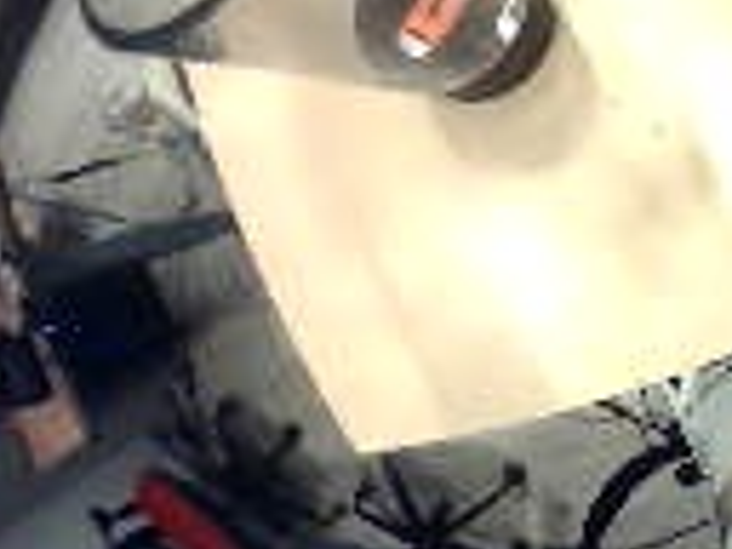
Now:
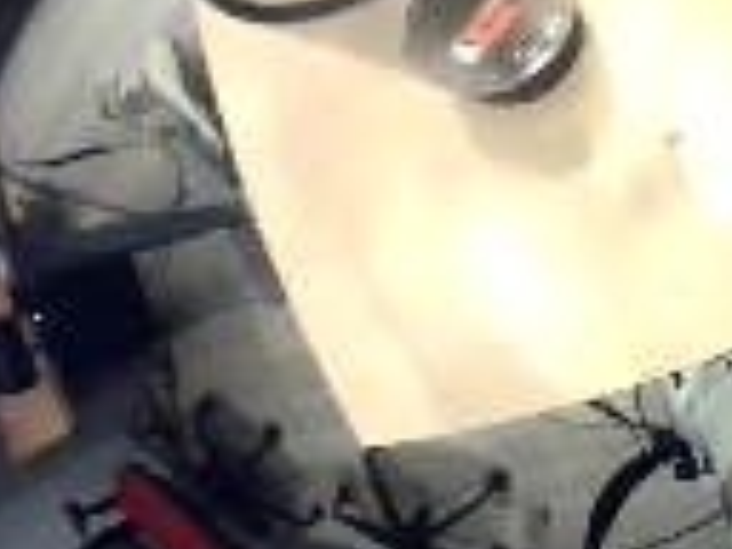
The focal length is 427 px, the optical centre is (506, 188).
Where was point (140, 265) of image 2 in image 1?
[153, 273]
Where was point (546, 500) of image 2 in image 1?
[564, 494]
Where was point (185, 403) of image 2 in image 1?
[207, 405]
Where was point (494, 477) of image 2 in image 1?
[511, 471]
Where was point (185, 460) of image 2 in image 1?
[208, 461]
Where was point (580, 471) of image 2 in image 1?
[595, 466]
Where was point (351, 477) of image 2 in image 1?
[369, 475]
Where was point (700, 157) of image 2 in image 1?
[690, 149]
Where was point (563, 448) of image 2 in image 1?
[576, 443]
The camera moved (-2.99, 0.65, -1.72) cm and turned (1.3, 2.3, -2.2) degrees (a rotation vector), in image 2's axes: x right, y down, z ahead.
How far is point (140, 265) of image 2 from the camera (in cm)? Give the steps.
In image 1: (153, 273)
Lens distortion: too large to triangulate
Estimated depth ≈ 139.8 cm
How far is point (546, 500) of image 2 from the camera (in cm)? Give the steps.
In image 1: (564, 494)
Lens distortion: too large to triangulate
Estimated depth ≈ 117.9 cm
